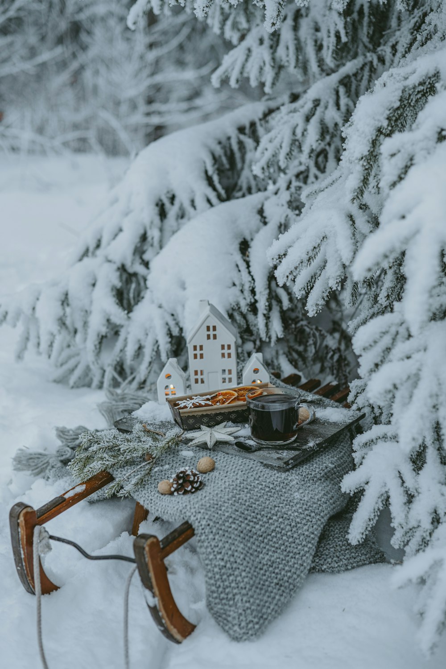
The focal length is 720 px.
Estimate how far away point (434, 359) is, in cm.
99.9
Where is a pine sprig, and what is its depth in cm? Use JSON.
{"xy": [124, 455], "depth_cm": 127.0}
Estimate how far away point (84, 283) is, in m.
1.90
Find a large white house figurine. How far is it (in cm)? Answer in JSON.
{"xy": [212, 350], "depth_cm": 142.4}
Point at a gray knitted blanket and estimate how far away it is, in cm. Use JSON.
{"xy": [246, 518], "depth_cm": 113.5}
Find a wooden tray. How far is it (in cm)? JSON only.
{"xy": [274, 453], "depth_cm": 123.8}
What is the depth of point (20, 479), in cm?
150.4
